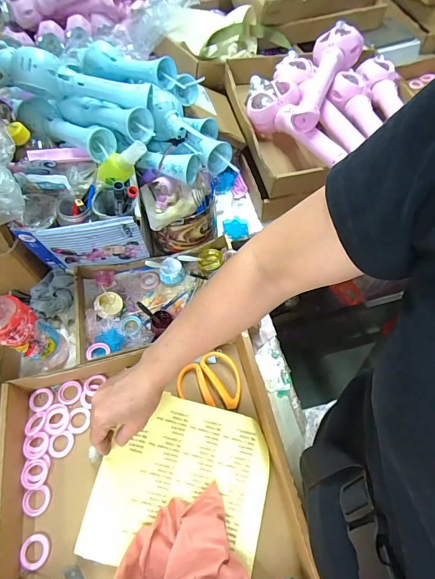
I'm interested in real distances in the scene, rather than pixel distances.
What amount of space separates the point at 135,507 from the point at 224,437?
146mm

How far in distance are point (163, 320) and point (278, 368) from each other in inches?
8.25

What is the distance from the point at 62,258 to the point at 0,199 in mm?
168

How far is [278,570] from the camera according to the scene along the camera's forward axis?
1.411 ft

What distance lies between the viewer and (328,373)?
1297 millimetres

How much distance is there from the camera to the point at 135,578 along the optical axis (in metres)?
0.426

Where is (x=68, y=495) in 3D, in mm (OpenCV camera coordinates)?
(-207, 287, 481)

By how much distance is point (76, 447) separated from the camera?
0.510 meters

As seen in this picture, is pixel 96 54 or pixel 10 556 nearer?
pixel 10 556

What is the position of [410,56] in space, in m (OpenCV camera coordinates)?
(0.558, -0.675, 1.003)

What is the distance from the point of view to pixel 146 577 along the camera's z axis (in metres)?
0.428

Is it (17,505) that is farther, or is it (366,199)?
(17,505)

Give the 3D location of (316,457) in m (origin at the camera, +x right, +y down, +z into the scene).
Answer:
(0.097, 0.164, 0.338)

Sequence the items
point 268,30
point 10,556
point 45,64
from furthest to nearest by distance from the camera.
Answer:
point 268,30 > point 45,64 > point 10,556

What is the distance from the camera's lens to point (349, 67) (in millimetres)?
763

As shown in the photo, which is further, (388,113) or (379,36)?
(379,36)

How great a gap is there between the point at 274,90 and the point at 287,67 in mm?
87

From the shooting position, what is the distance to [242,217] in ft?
2.405

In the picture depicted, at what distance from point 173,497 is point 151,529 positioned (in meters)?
0.044

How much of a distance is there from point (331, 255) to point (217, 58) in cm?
71.6

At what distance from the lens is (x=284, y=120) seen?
0.684m

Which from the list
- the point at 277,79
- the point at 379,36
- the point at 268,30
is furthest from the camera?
the point at 379,36

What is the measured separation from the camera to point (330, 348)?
1.323 m
